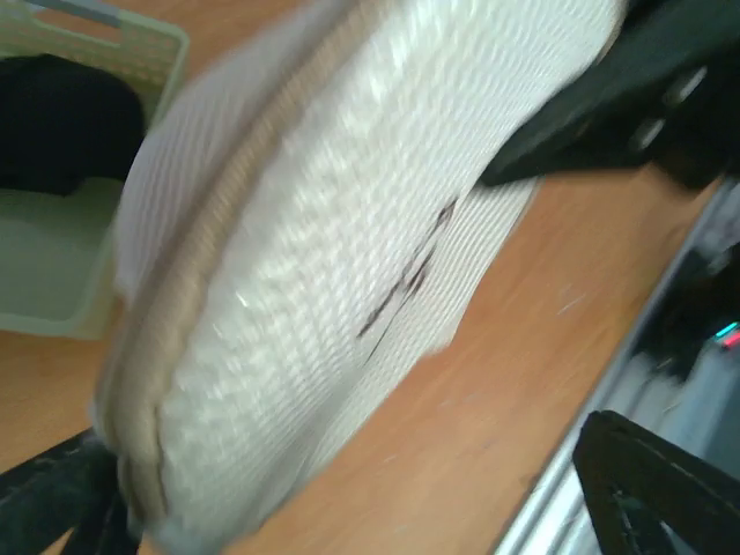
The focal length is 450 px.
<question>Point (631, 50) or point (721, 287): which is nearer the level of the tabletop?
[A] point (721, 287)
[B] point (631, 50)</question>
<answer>[A] point (721, 287)</answer>
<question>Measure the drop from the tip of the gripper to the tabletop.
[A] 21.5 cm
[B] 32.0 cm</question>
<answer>[B] 32.0 cm</answer>
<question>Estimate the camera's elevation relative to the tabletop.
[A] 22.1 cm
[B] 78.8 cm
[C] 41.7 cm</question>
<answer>[C] 41.7 cm</answer>
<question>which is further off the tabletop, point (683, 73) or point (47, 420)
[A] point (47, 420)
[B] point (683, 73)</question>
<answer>[B] point (683, 73)</answer>
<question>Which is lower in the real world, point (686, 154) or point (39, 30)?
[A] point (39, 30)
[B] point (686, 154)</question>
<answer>[A] point (39, 30)</answer>
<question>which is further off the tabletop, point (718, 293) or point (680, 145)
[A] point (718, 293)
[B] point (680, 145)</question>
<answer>[B] point (680, 145)</answer>
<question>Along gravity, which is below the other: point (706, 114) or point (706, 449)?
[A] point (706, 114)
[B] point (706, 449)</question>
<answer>[B] point (706, 449)</answer>
